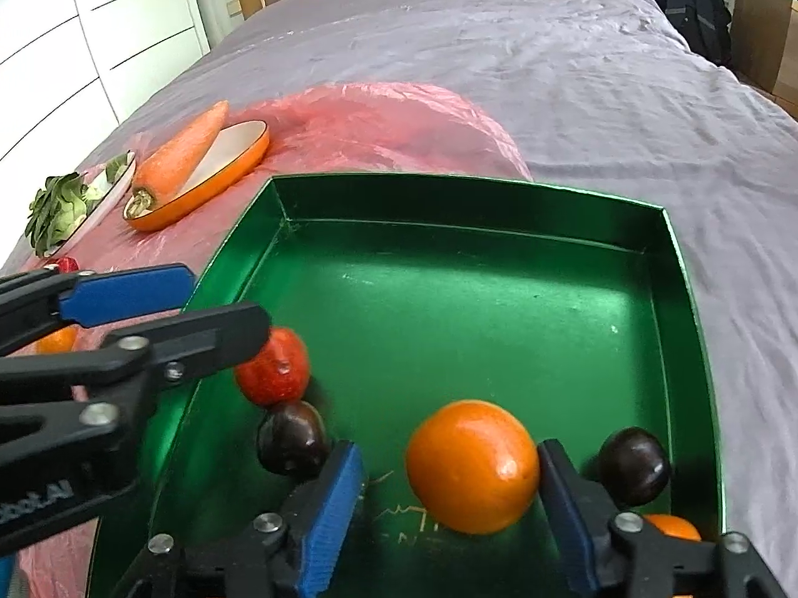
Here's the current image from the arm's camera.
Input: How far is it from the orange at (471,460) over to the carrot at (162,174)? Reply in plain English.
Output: Just about 359 mm.
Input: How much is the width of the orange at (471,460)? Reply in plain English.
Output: The orange at (471,460): about 38 mm.
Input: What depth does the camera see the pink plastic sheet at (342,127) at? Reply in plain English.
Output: 265 mm, roughly.
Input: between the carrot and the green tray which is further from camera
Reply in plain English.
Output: It would be the carrot.
